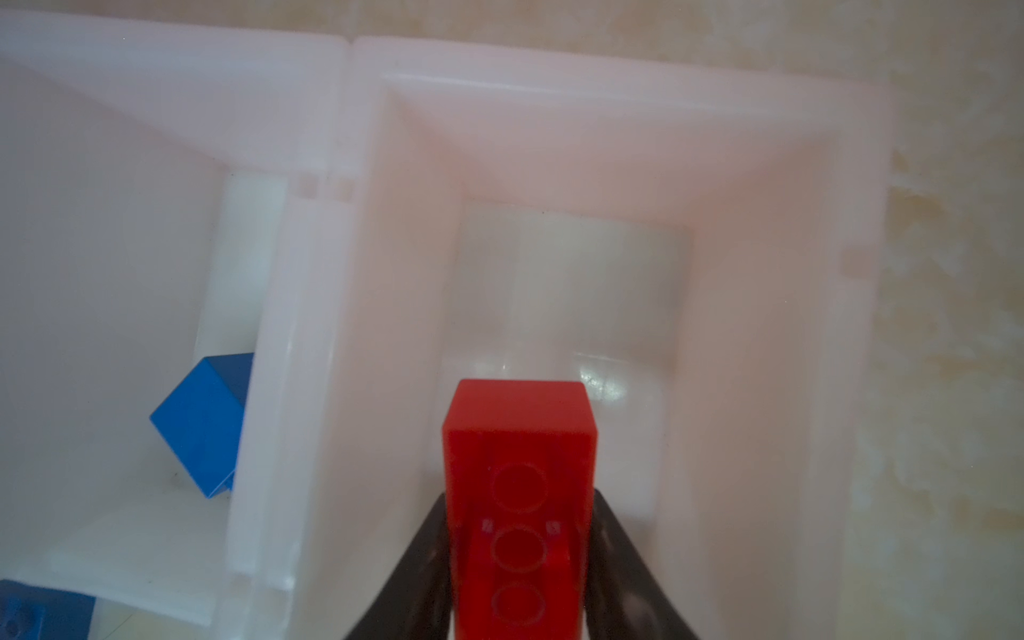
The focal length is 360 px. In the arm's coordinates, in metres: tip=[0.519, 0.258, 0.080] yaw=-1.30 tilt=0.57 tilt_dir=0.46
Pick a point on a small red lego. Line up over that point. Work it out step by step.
Small red lego: at (520, 432)
Where the gripper would land: (512, 510)
Gap right in the image ~ 0.005 m
Gap up in the image ~ 0.026 m
Image right, in the arm's axes = (cos(yaw), sin(yaw)) = (cos(-1.30), sin(-1.30)) = (0.267, -0.964)
Image up, in the arm's axes = (-sin(yaw), cos(yaw)) = (0.964, 0.267)
Move = gap right * image right + gap up * image up = 0.005 * (0.267, -0.964) + 0.026 * (0.964, 0.267) = (0.026, 0.002) m
Goal = tip + move = (0.519, 0.258) + (0.026, 0.002) = (0.545, 0.260) m
Distance to move = sqrt(0.026**2 + 0.002**2) = 0.026 m
Lined up already (within 0.02 m)? 0.026 >= 0.02, so no
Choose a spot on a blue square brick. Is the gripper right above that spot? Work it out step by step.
Blue square brick: at (197, 418)
Where the gripper would land: (512, 510)
Gap right in the image ~ -0.120 m
Gap up in the image ~ 0.016 m
Image right, in the arm's axes = (cos(yaw), sin(yaw)) = (cos(-1.30), sin(-1.30)) = (0.267, -0.964)
Image up, in the arm's axes = (-sin(yaw), cos(yaw)) = (0.964, 0.267)
Move = gap right * image right + gap up * image up = -0.120 * (0.267, -0.964) + 0.016 * (0.964, 0.267) = (-0.017, 0.120) m
Goal = tip + move = (0.519, 0.258) + (-0.017, 0.120) = (0.502, 0.378) m
Distance to move = sqrt((-0.017)**2 + 0.120**2) = 0.121 m
Lined up (within 0.02 m)? 0.121 >= 0.02, so no
